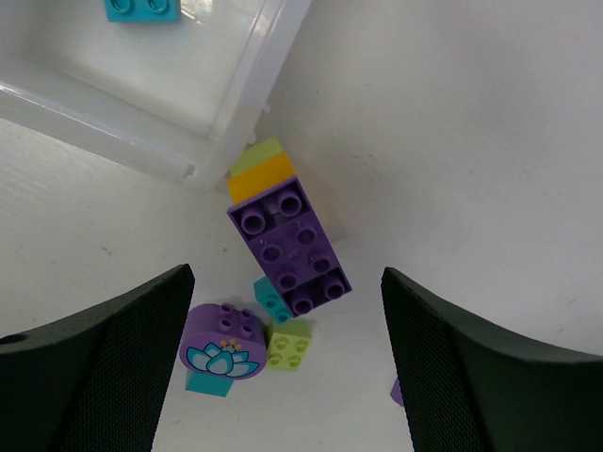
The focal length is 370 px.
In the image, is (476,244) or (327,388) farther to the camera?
(327,388)

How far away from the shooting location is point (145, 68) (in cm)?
19.9

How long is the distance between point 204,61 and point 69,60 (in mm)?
70

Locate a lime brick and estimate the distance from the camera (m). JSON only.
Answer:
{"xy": [289, 345], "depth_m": 0.280}

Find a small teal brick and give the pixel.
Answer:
(271, 299)

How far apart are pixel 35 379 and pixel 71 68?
0.188m

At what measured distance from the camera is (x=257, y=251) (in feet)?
0.508

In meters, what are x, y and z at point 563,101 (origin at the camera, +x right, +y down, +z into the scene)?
(0.181, -0.088, 0.251)

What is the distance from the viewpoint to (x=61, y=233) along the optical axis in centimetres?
23.3

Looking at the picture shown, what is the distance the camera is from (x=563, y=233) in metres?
0.303

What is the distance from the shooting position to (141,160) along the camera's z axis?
183 millimetres

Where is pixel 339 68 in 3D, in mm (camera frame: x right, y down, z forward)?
(23, -95, 218)

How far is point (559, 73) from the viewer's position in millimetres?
241

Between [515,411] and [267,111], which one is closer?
[515,411]

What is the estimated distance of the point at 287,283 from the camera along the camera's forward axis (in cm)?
16.4

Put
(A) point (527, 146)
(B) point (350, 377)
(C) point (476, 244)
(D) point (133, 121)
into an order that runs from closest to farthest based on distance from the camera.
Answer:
(D) point (133, 121) → (A) point (527, 146) → (C) point (476, 244) → (B) point (350, 377)

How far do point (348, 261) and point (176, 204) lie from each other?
12.9cm

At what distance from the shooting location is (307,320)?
11.67 inches

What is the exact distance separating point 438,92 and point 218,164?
148 mm
